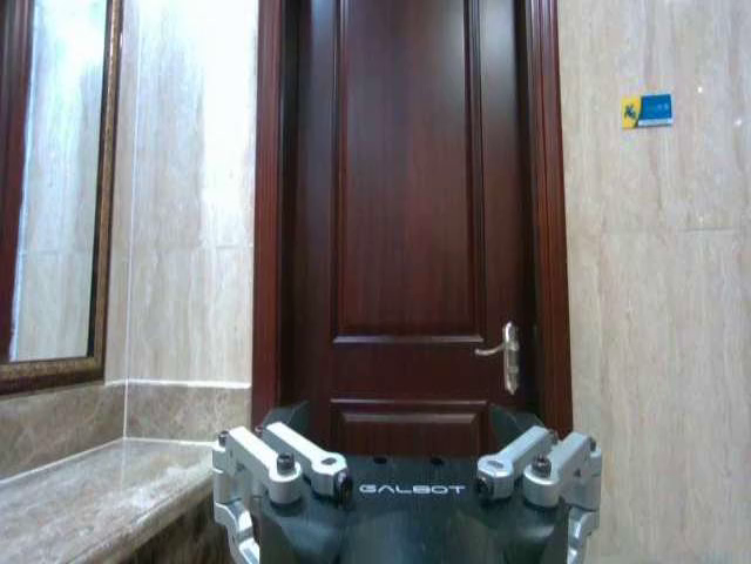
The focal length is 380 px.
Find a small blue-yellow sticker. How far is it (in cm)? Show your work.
Pixel: (640, 111)
Edges: (621, 113), (671, 109)
Size in pixels = √((671 − 621)² + (113 − 109)²) = 50 px
Actual size ≈ 12.4 cm
Depth = focal length × actual size ÷ size in pixels = 380 × 12.4 ÷ 50 = 94.2 cm
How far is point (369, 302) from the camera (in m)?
1.11
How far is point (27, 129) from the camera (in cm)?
114.6
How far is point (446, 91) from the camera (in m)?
1.14
